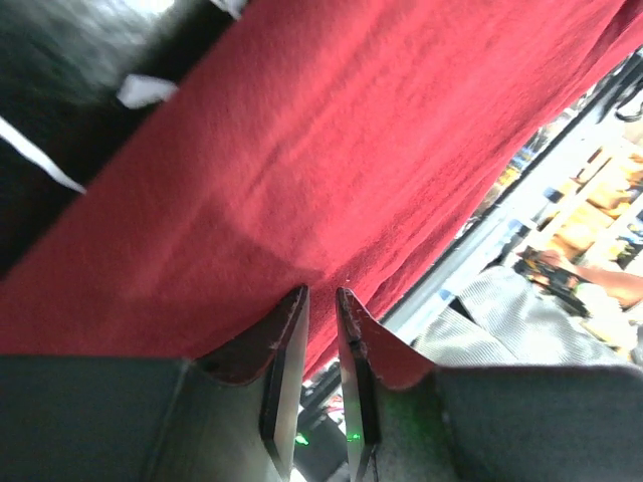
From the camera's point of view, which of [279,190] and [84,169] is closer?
[84,169]

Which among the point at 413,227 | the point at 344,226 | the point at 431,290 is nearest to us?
the point at 344,226

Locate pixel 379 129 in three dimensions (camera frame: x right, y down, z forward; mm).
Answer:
(16, -32, 110)

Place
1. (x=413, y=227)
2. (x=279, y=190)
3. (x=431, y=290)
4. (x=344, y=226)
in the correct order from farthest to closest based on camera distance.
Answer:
(x=431, y=290) > (x=413, y=227) > (x=344, y=226) > (x=279, y=190)

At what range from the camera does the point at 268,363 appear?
0.076 m

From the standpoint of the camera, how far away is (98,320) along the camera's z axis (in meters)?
0.074

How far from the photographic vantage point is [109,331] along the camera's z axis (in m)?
0.077

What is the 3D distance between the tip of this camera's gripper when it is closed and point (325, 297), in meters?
0.021

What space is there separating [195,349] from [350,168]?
0.214 feet

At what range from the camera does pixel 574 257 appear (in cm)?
342.5

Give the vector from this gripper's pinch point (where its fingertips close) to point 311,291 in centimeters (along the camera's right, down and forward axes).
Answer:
(-0.2, -0.1, 0.5)

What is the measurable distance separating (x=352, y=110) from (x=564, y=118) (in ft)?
1.046

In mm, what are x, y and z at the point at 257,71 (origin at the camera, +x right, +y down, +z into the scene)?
(-11, -29, 65)

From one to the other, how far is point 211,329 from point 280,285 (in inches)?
1.06

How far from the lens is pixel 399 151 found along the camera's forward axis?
0.418 ft

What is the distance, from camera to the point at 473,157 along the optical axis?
0.578 ft

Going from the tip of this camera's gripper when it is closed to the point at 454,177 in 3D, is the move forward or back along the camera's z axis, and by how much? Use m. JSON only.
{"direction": "forward", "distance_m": 0.026}

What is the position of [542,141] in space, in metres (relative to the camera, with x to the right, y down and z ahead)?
(0.185, -0.088, 0.328)

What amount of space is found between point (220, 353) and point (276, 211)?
36 millimetres

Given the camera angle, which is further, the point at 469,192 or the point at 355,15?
the point at 469,192

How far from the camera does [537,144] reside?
1.049 ft

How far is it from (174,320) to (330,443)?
1.209 ft

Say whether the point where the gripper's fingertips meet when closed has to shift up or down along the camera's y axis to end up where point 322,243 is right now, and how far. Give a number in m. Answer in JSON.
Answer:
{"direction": "up", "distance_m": 0.020}

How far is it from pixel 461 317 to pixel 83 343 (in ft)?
3.810

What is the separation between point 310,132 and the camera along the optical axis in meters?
0.086

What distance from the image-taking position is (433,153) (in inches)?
5.87

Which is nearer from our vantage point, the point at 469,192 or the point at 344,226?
the point at 344,226
